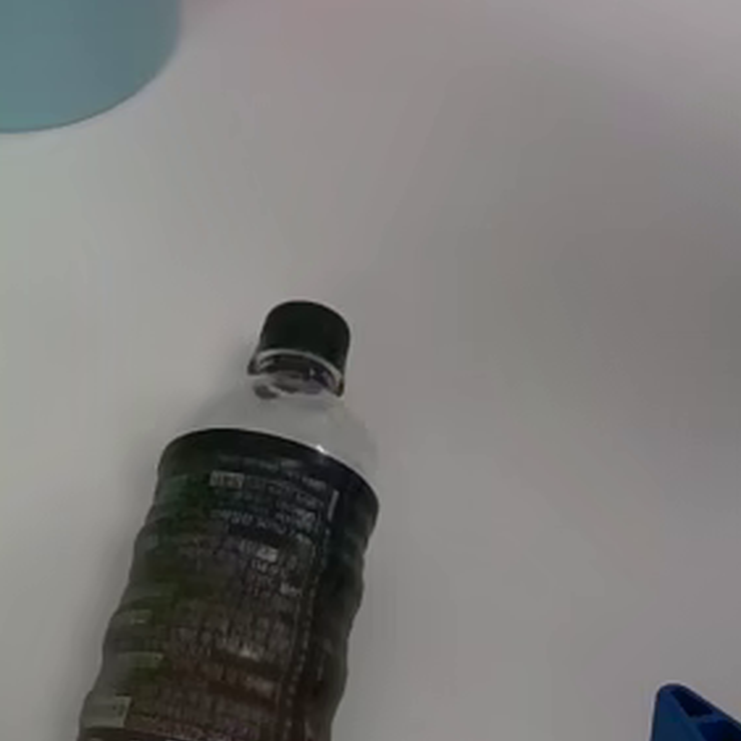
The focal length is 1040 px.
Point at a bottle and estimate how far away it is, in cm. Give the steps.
Position in the image: (227, 652)
Edges: (129, 568), (351, 636)
Size in the image = √((351 - 129)² + (636 - 568)²) = 232 px
Physical size ≈ 6.4 cm
Distance from the camera = focal length · physical size / size in the image = 1040 · 6.4 / 232 = 28.7 cm
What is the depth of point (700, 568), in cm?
34.1
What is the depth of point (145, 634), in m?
0.269
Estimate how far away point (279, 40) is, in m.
0.477
